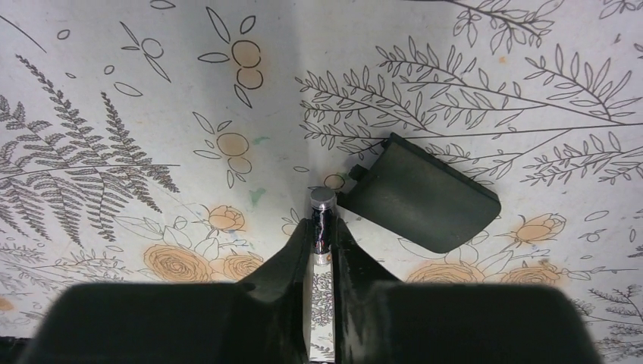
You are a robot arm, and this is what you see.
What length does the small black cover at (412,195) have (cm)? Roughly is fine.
6 cm
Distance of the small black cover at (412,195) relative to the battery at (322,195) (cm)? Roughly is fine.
4 cm
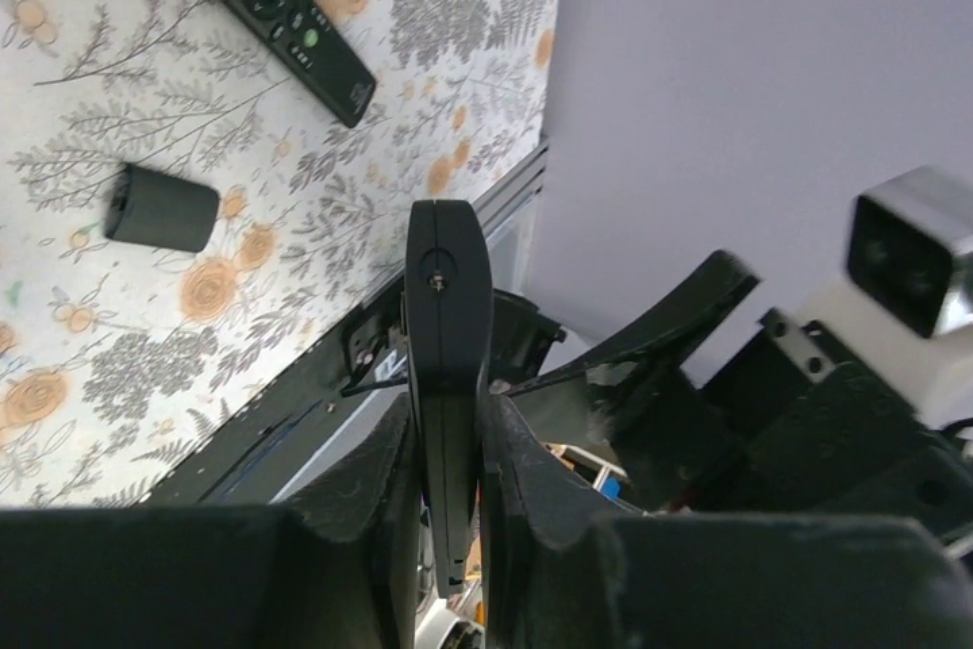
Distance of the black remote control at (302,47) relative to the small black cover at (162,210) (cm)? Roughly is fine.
12 cm
